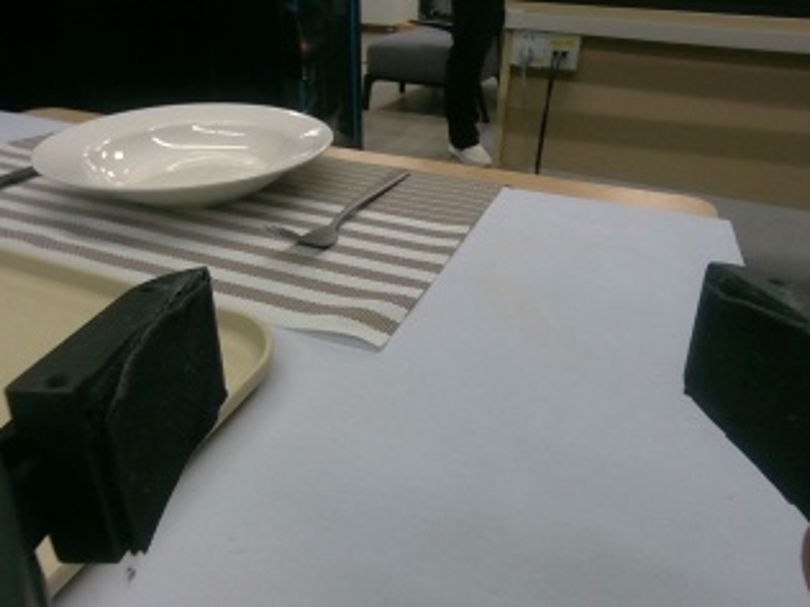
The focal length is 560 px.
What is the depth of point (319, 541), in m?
0.180
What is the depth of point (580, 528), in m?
0.185
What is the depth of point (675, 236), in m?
0.384
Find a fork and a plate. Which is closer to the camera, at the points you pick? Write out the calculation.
Fork: pixel (319, 236), depth ≈ 36.2 cm
Plate: pixel (178, 154), depth ≈ 47.4 cm
Depths: 36.2 < 47.4
Closer to the camera: fork
